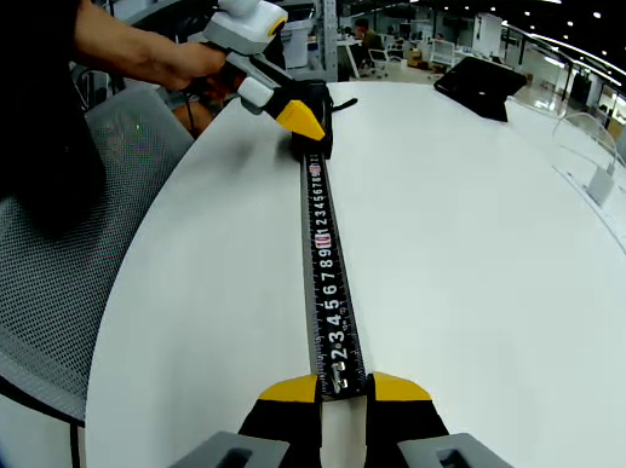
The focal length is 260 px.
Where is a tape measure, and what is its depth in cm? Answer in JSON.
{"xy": [340, 373], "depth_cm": 11.1}
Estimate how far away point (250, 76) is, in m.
0.20
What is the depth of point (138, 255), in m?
0.18
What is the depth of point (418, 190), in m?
0.23
